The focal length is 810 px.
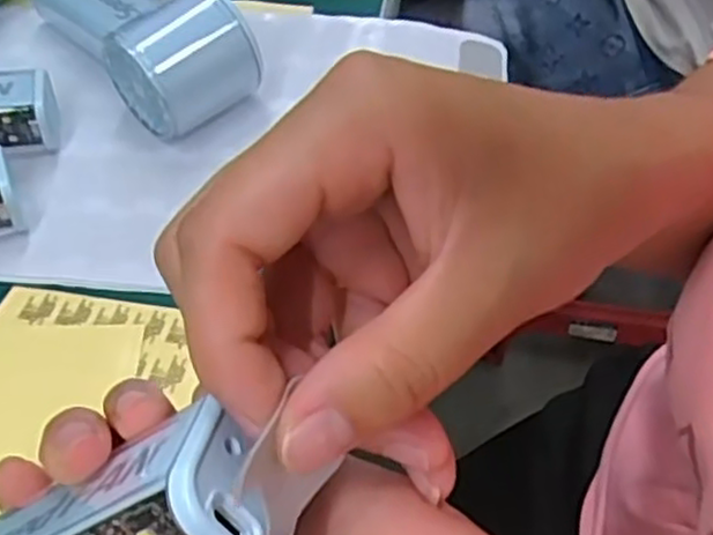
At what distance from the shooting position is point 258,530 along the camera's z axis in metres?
0.155

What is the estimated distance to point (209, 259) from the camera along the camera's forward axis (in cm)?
15.2

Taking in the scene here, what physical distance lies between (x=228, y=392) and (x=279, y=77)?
1.028 feet

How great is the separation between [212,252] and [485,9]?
28.17 inches

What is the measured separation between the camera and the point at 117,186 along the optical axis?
15.78 inches

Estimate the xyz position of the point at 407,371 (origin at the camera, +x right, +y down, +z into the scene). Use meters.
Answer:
(0.010, 0.020, 0.154)

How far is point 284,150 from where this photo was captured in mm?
155

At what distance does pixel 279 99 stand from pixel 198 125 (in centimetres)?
4.7

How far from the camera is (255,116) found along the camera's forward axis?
0.426 metres

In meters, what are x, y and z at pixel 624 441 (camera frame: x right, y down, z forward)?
(0.125, 0.082, 0.371)

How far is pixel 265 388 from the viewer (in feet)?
0.504

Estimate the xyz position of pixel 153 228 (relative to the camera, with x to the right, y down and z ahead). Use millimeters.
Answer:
(-94, -17, 382)

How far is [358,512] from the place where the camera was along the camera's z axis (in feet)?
0.582

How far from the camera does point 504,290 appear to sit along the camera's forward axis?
0.532ft

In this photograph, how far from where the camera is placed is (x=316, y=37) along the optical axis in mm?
462
